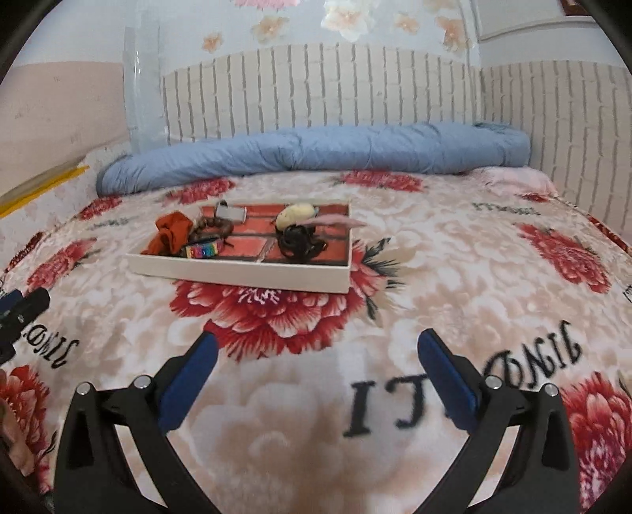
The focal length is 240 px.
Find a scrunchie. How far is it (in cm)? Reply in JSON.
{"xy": [172, 231], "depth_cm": 30.5}
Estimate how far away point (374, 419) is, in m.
0.144
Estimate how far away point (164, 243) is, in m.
0.297
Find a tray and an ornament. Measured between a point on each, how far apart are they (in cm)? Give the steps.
Tray: pixel (245, 277), depth ≈ 27.0 cm
Ornament: pixel (296, 214), depth ≈ 33.5 cm
Gap across the image ≈ 9.9 cm
Depth gap = 33.5 − 27.0 = 6.5 cm
Distance = √(gap across the image² + depth gap²) = √(9.9² + 6.5²) = 11.8 cm
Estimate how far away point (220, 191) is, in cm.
68.3
